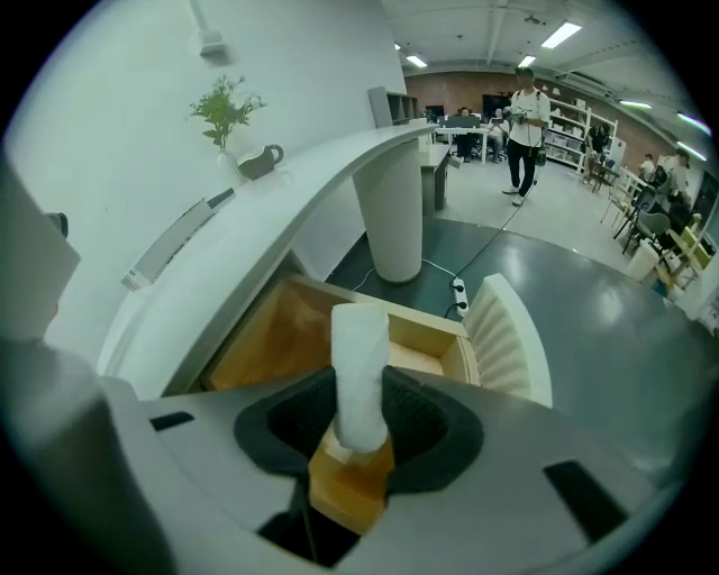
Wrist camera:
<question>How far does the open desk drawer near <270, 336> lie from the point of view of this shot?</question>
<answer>268 millimetres</answer>
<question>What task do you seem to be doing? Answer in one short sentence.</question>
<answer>I seem to be moving a white, roll-shaped object into or out of an open drawer.</answer>
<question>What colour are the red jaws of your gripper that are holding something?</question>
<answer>They're black, not red.</answer>
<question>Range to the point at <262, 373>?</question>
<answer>262 millimetres</answer>
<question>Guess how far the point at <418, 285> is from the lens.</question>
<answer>972 millimetres</answer>
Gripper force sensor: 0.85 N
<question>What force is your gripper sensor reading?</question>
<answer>0.85 N</answer>
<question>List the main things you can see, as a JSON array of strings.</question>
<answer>["gripper jaws", "white roll-shaped object", "open drawer", "curved white counter", "green plant in a vase", "dark pitcher-like object", "power strip", "people", "shelves", "chairs", "ceiling lights"]</answer>
